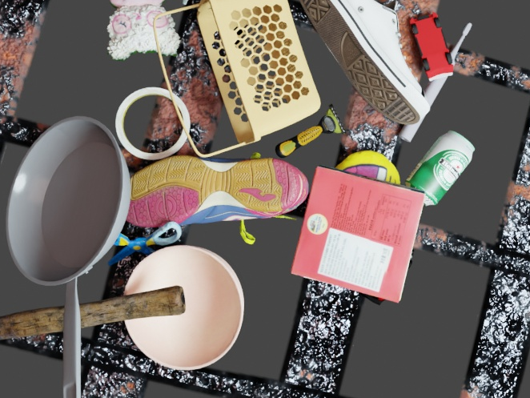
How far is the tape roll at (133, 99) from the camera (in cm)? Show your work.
Edge pixels: (115, 123), (190, 123)
Actual size ≈ 9.7 cm
Size in pixels = 190 - 115 = 75 px
Focal length ≈ 730 px
Distance from the camera = focal length * actual size / size in pixels = 730 * 9.7 / 75 = 94.4 cm
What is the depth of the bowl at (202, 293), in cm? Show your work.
Edge pixels: (183, 244), (183, 370)
Actual size ≈ 15.6 cm
Size in pixels = 370 - 244 = 126 px
Distance from the camera = focal length * actual size / size in pixels = 730 * 15.6 / 126 = 90.4 cm
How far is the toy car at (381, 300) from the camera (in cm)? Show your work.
Edge pixels: (360, 295), (412, 259)
Actual size ≈ 8.5 cm
Size in pixels = sqrt((412 - 360)^2 + (295 - 259)^2) = 63 px
Distance from the camera = focal length * actual size / size in pixels = 730 * 8.5 / 63 = 98.5 cm
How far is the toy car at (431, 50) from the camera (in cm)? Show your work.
Edge pixels: (422, 15), (441, 76)
Actual size ≈ 8.7 cm
Size in pixels = sqrt((441 - 422)^2 + (76 - 15)^2) = 64 px
Distance from the camera = focal length * actual size / size in pixels = 730 * 8.7 / 64 = 99.2 cm
